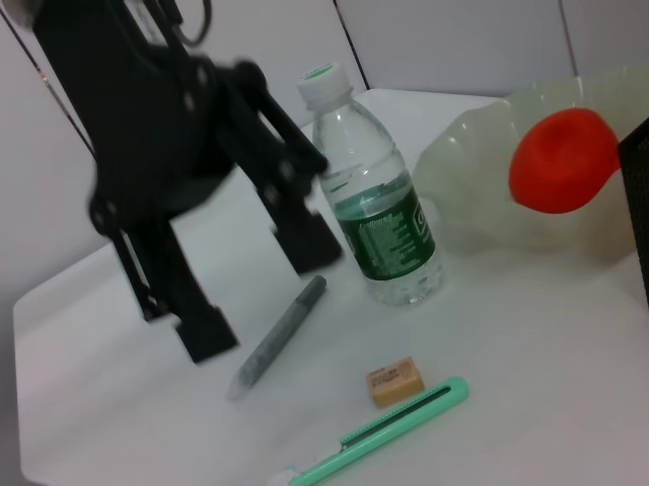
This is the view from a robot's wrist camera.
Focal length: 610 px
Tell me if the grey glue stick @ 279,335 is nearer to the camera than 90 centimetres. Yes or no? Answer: yes
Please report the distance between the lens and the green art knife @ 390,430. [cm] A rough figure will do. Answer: About 35 centimetres.
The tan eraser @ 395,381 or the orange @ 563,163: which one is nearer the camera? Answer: The tan eraser is closer to the camera.
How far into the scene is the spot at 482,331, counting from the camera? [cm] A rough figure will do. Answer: Maybe 40 centimetres.
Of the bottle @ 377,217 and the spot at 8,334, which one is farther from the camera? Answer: That would be the spot at 8,334.
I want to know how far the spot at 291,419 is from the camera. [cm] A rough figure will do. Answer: 40 centimetres from the camera.
